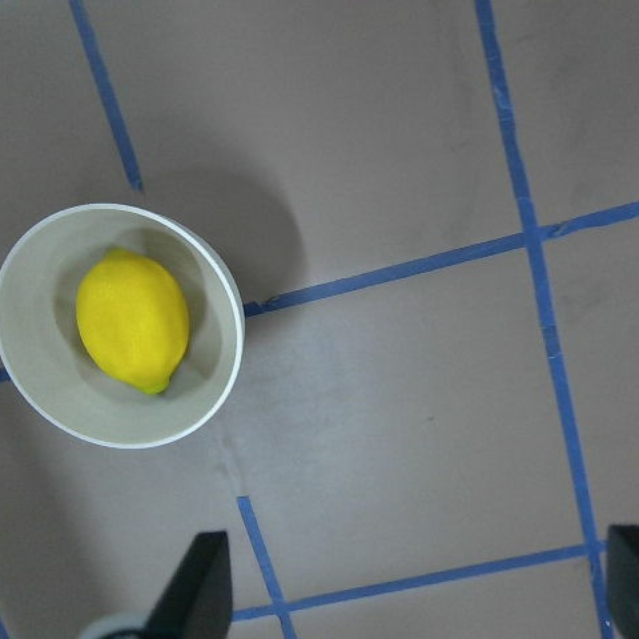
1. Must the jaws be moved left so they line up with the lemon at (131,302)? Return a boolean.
true
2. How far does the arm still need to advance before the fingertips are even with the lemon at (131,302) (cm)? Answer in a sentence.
Along the tool axis, the lemon at (131,302) sits beyond the tool tip by 21.9 cm.
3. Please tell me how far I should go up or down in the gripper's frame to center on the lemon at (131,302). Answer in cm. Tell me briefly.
Move the gripper 4.4 cm up.
